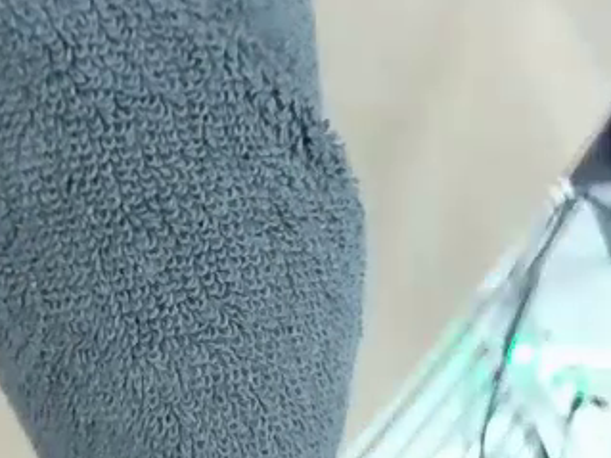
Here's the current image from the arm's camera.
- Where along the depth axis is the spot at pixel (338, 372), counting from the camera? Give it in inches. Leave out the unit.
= 4.1
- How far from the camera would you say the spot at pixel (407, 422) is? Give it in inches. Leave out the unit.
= 22.3
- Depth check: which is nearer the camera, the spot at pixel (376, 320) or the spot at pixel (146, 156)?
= spot at pixel (146, 156)
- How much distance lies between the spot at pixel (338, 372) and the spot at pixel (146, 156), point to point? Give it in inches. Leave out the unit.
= 1.7
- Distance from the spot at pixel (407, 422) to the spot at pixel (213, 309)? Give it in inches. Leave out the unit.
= 20.1
